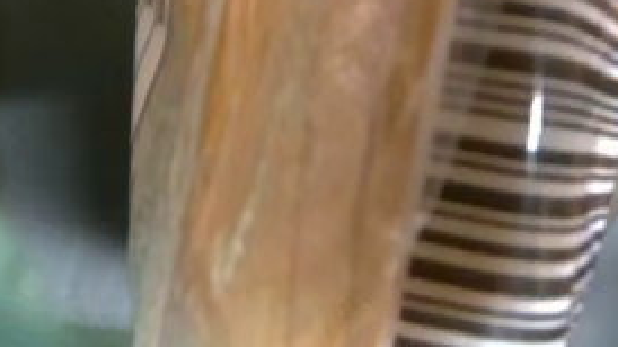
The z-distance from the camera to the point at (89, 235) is 0.112 metres.
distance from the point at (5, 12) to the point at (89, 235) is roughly 0.035 metres
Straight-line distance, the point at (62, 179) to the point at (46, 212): 0.006 metres.
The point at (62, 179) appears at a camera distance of 0.110 metres.
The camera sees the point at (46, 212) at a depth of 0.111 metres.
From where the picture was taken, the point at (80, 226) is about 0.112 metres away.
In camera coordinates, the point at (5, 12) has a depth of 0.103 metres.
